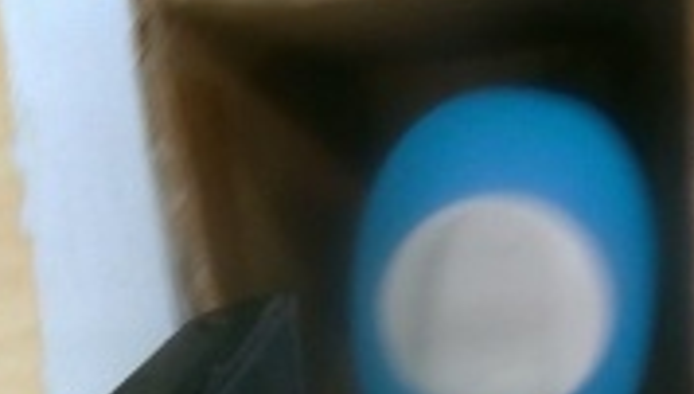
Who's closer to the camera, the spot at pixel 87,177 or the spot at pixel 329,177?

the spot at pixel 329,177

Looking at this photo, what's the depth of the spot at pixel 220,337? No need to be exact. Spell it out.

four inches

In terms of distance from the camera, does the spot at pixel 21,200 exceed the spot at pixel 196,48?

yes

Tell me the distance from the viewpoint to the spot at pixel 313,216. No need to be exact. Spell it out.

nine inches

how far away is the spot at pixel 668,185 from the camera in this shot
No need to be exact. Spell it out.

seven inches

